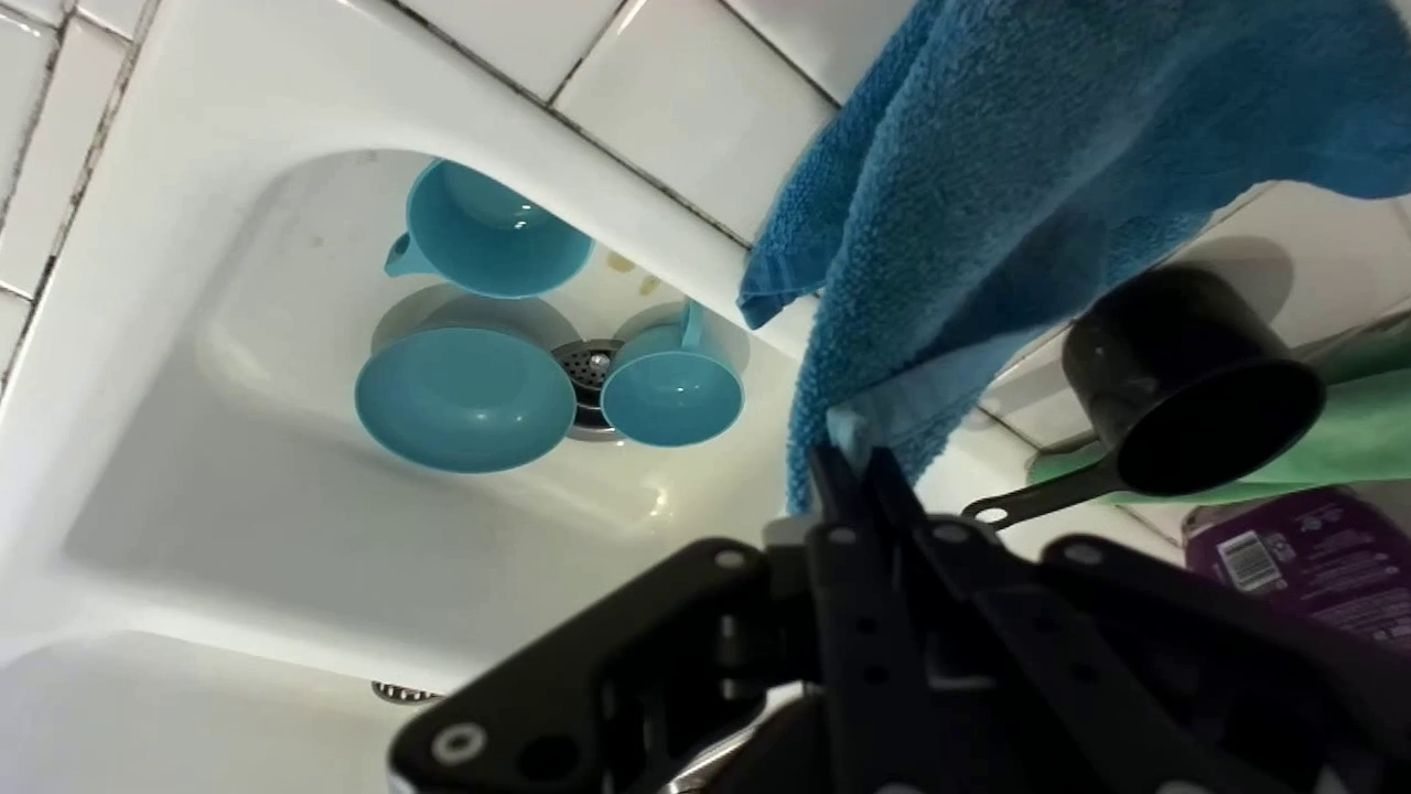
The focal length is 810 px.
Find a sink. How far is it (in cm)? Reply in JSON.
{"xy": [222, 132], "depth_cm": 24.1}
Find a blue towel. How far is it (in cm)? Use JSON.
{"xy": [993, 188], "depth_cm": 17.7}
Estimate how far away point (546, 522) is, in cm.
68.1
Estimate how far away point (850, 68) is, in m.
0.246
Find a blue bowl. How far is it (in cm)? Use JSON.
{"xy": [464, 399], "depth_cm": 56.6}
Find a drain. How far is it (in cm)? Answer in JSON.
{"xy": [592, 363], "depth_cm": 56.0}
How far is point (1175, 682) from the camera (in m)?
0.107
